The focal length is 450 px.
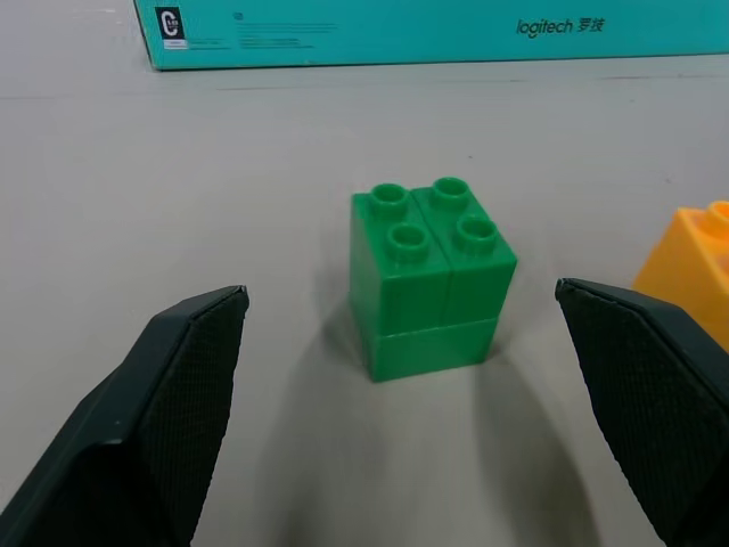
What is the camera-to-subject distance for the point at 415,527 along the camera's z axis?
0.273ft

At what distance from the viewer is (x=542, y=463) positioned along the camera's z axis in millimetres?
93

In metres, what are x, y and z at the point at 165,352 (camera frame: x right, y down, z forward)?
(-0.030, 0.012, 0.067)

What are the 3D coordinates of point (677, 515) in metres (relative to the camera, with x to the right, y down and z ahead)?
(0.045, 0.035, 0.063)

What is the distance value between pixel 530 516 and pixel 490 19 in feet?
0.877

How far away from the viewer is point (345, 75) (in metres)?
0.255

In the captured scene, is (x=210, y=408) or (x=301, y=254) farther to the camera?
(x=301, y=254)

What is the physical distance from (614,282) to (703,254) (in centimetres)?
3.5

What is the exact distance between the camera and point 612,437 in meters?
0.081

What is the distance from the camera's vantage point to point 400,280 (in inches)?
3.57

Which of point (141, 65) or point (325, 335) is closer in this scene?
point (325, 335)

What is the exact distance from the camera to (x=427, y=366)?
0.110 m

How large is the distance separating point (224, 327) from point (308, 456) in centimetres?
3.1

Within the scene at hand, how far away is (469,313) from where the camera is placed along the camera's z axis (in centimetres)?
10.1

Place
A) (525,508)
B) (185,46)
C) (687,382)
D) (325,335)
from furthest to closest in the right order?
(185,46) → (325,335) → (525,508) → (687,382)

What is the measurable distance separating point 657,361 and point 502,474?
0.039m

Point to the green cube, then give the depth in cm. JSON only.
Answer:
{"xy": [428, 282], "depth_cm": 9.2}

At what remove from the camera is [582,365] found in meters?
0.092
